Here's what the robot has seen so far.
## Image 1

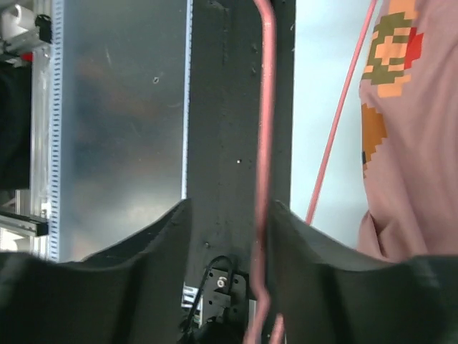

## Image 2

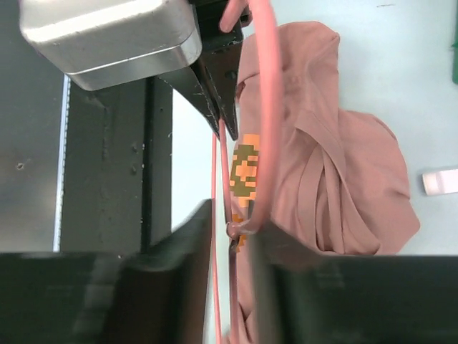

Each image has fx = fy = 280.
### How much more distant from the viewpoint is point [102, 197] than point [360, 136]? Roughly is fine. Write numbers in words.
sixty-seven millimetres

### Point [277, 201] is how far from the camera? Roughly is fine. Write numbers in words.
three hundred forty-three millimetres

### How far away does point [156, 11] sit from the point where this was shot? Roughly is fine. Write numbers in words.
sixty-nine millimetres

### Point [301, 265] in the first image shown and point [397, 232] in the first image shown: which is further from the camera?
point [397, 232] in the first image shown

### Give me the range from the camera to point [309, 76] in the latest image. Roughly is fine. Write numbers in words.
three hundred thirty-two millimetres

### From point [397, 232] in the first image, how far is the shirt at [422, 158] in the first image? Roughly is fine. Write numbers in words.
seventy-four millimetres

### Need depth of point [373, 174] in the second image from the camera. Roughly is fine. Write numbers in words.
three hundred eight millimetres

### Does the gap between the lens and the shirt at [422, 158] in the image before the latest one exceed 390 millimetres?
no

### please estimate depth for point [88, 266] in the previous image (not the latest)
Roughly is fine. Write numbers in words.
sixty-two millimetres

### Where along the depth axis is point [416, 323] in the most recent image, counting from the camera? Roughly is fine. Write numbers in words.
thirty millimetres

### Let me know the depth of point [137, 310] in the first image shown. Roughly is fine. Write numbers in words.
sixty-five millimetres

